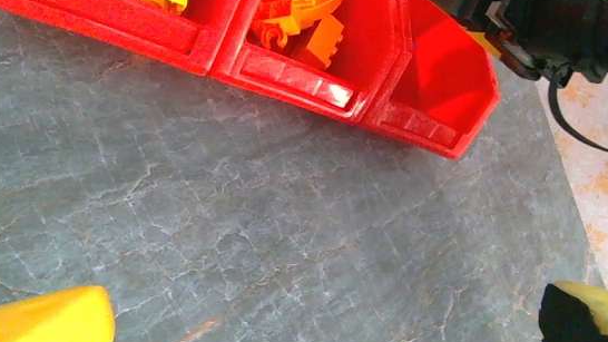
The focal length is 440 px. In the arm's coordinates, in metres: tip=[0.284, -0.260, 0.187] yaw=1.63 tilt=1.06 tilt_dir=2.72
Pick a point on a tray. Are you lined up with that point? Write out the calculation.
Tray: at (111, 16)
Going straight down, the gripper lands at: (108, 330)
Gap right in the image: about -0.038 m
Gap up in the image: about 0.153 m
Image right, in the arm's axes = (cos(yaw), sin(yaw)) = (cos(1.63), sin(1.63)) = (-0.059, 0.998)
Image up, in the arm's axes = (-sin(yaw), cos(yaw)) = (-0.998, -0.059)
Move = gap right * image right + gap up * image up = -0.038 * (-0.059, 0.998) + 0.153 * (-0.998, -0.059) = (-0.150, -0.047) m
Goal = tip + move = (0.284, -0.260) + (-0.150, -0.047) = (0.134, -0.307) m
Distance to move = sqrt((-0.150)^2 + (-0.047)^2) = 0.157 m
Lined up (within 0.02 m)? 0.157 >= 0.02, so no
